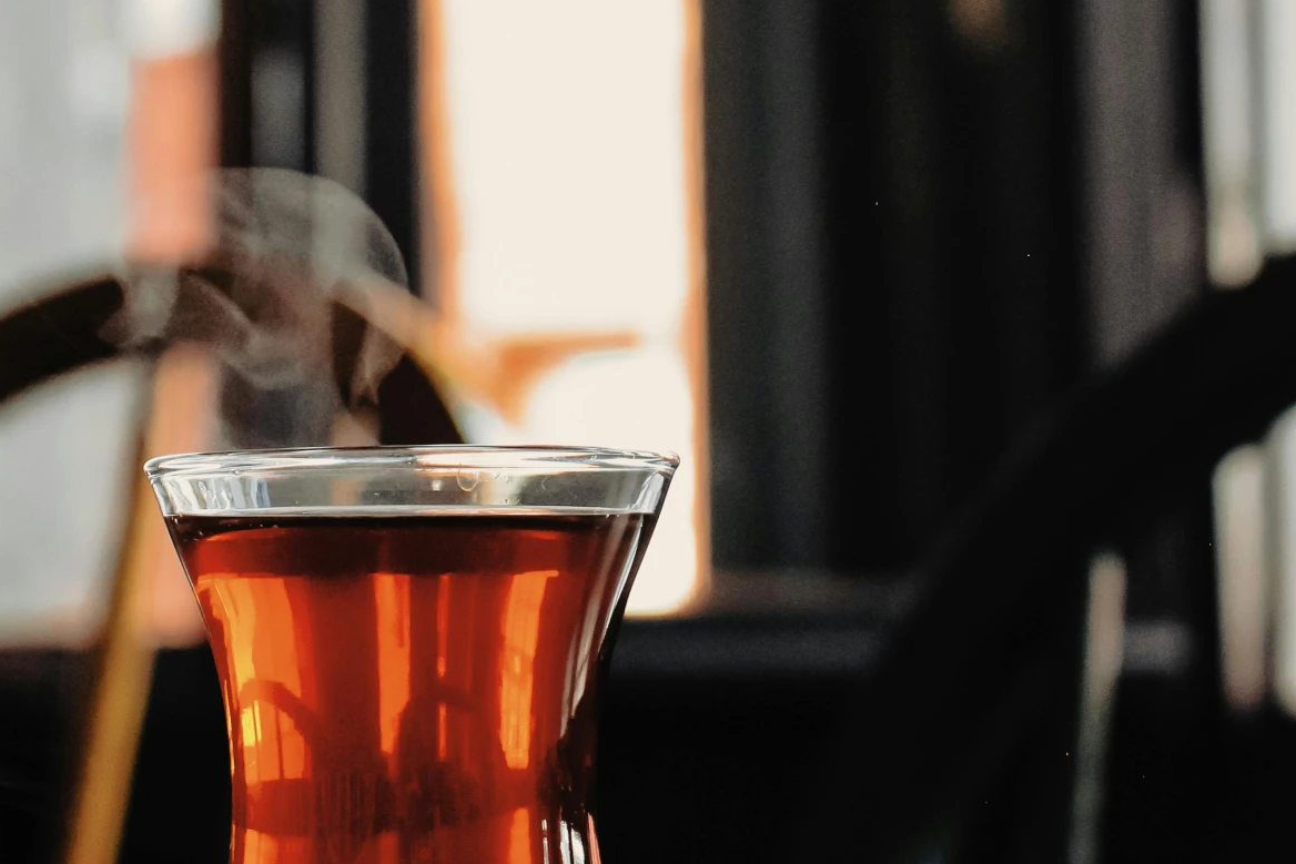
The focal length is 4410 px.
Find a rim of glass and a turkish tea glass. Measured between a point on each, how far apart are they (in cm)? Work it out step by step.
Rim of glass: at (416, 481), depth ≈ 52.0 cm
Turkish tea glass: at (416, 817), depth ≈ 51.9 cm
Offset across the image ≈ 4.0 cm
Depth offset = 52.0 − 51.9 = 0.1 cm
Straight-line distance = √(offset across the image² + depth offset²) = √(4.0² + 0.1²) = 4.0 cm
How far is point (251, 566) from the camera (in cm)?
52.9
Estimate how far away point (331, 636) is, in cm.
52.3
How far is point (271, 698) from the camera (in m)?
0.530
